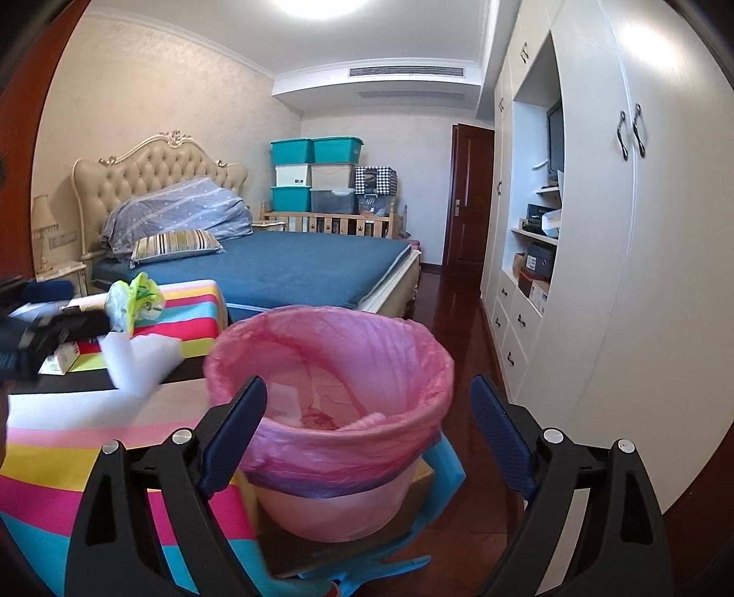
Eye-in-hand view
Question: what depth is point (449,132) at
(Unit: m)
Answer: 3.29

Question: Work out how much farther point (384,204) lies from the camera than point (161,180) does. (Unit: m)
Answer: 1.37

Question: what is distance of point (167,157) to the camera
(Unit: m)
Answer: 1.72

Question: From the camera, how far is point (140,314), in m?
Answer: 0.30

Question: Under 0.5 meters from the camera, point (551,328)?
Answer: no

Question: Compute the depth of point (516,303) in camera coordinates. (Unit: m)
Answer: 1.34

